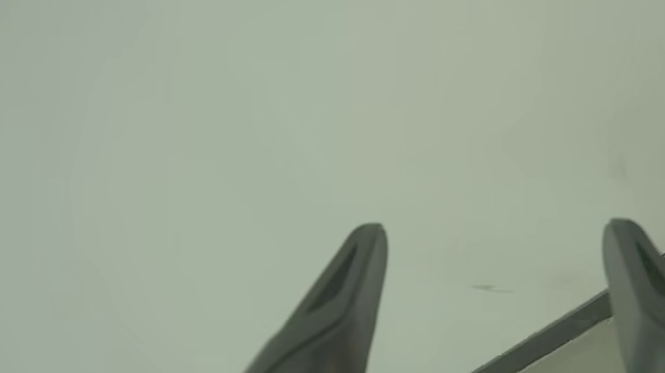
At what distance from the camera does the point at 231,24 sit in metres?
0.59

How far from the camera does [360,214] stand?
70.0 centimetres

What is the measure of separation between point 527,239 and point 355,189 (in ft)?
0.73

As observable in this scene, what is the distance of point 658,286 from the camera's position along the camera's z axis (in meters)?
0.08

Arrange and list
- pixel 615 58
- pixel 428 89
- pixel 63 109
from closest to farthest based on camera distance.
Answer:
pixel 615 58 < pixel 428 89 < pixel 63 109

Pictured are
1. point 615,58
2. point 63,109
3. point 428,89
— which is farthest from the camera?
point 63,109

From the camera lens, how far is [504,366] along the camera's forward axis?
0.82 meters

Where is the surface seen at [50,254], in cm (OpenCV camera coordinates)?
(-38.7, 9.8, 88.3)

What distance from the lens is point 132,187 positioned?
0.77 metres

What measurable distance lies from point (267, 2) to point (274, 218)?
28.0 cm

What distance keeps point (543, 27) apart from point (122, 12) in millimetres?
409

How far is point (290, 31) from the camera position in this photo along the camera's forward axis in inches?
22.61

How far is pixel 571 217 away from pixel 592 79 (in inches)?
7.31

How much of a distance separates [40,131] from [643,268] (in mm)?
754

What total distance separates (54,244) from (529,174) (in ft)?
2.16

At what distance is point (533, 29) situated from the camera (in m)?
0.50

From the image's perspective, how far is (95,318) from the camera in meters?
0.96

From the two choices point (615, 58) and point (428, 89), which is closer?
point (615, 58)

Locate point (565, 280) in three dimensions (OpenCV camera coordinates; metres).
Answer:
(0.312, 0.126, 0.693)

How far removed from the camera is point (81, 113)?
2.314 feet

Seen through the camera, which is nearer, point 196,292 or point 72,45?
point 72,45

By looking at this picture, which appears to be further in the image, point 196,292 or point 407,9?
point 196,292

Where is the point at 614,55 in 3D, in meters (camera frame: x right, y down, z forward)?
(0.270, -0.129, 0.495)
